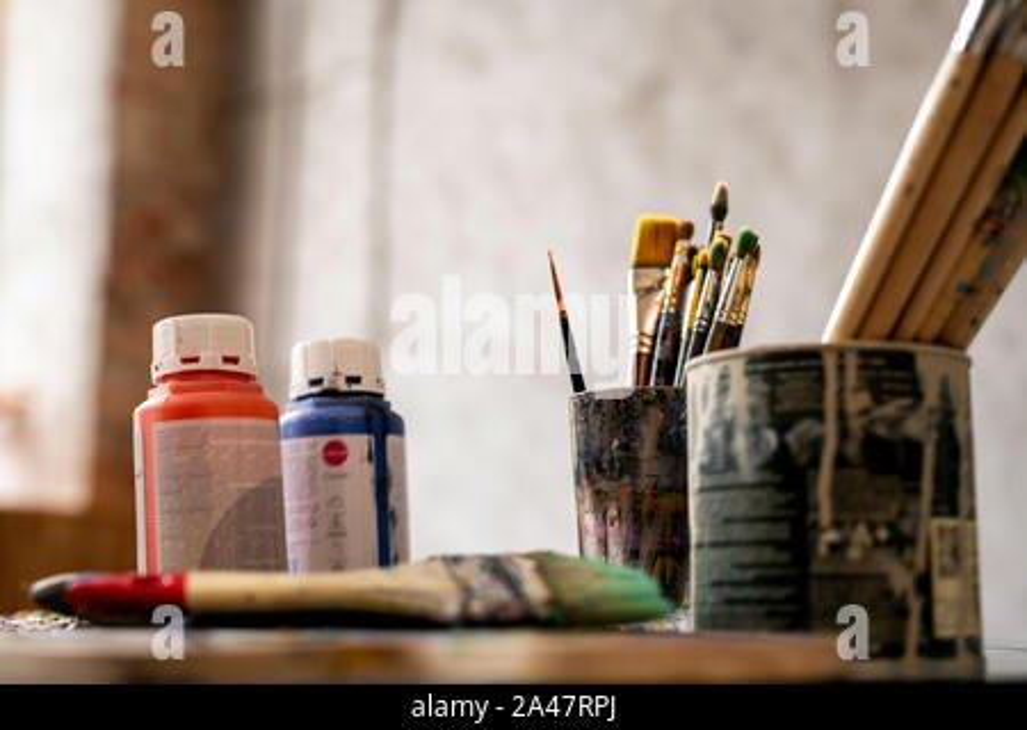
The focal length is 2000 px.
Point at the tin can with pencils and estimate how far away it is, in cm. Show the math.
Location: (836, 496)
Edge pixels: (747, 350), (971, 669)
Size in pixels = sqrt((971 - 747)^2 + (669 - 350)^2) = 390 px
Actual size: about 15.1 cm
Depth = focal length * actual size / size in pixels = 2000 * 15.1 / 390 = 77.4 cm
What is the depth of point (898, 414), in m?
0.774
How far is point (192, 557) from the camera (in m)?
0.923
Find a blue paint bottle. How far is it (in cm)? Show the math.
Location: (343, 461)
Edge pixels: (334, 341), (350, 566)
Size in pixels = sqrt((350 - 334)^2 + (566 - 341)^2) = 226 px
Actual size: about 10.7 cm
Depth = focal length * actual size / size in pixels = 2000 * 10.7 / 226 = 94.7 cm
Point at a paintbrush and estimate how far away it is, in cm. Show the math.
Location: (373, 594)
Edge pixels: (35, 598), (660, 594)
Size in pixels = sqrt((660 - 35)^2 + (598 - 594)^2) = 625 px
Actual size: about 23.6 cm
Depth = focal length * actual size / size in pixels = 2000 * 23.6 / 625 = 75.5 cm
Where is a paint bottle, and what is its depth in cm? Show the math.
Location: (208, 452)
Edge pixels: (199, 315), (213, 569)
Size in pixels = sqrt((213 - 199)^2 + (569 - 315)^2) = 254 px
Actual size: about 11.8 cm
Depth = focal length * actual size / size in pixels = 2000 * 11.8 / 254 = 92.9 cm
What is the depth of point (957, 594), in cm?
77.9
